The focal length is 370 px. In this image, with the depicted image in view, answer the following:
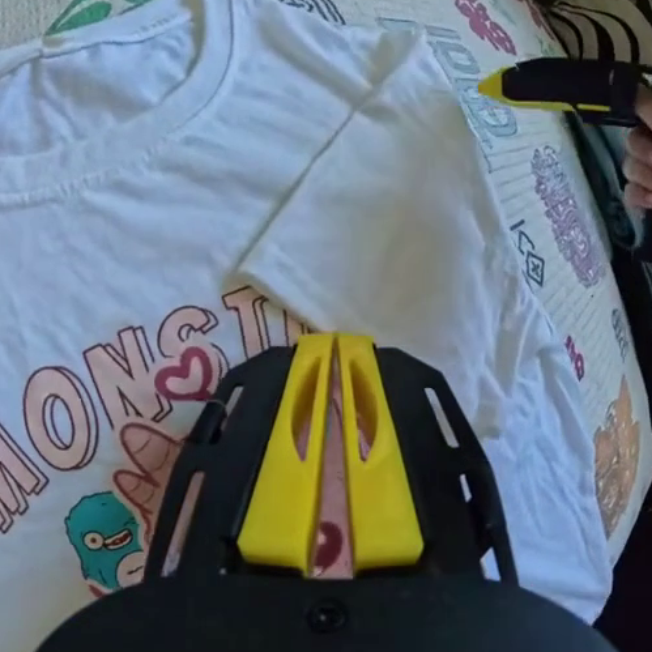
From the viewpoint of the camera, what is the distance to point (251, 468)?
76mm

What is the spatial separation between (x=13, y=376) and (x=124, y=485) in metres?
0.059

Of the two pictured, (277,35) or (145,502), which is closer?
(145,502)

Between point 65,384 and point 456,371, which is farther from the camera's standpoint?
point 456,371

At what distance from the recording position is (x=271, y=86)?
0.542ft

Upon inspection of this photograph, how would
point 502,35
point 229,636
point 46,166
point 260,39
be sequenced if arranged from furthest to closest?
point 502,35 > point 260,39 > point 46,166 > point 229,636

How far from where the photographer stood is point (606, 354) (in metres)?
0.308

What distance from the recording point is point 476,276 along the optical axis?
19.6 cm

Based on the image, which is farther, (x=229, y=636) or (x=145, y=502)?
(x=145, y=502)

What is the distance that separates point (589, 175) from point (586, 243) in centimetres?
13.5

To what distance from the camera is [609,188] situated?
347mm

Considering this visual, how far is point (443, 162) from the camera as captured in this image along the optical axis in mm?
202

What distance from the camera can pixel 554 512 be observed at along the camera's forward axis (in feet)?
0.769

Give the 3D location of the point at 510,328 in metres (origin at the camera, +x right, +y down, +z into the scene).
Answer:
(0.112, 0.001, 0.207)

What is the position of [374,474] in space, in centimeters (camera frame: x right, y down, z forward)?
(1.0, 3.2, 7.4)

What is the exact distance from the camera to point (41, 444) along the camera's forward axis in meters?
0.108

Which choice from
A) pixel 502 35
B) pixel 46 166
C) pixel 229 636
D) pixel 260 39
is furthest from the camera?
pixel 502 35

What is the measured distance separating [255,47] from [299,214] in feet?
0.337

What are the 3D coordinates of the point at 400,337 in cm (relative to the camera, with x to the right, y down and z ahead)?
(3.6, 0.6, 17.5)

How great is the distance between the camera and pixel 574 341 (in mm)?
273

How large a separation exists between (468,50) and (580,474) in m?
0.402

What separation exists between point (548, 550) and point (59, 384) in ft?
1.108

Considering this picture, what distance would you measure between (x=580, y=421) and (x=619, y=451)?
0.147m
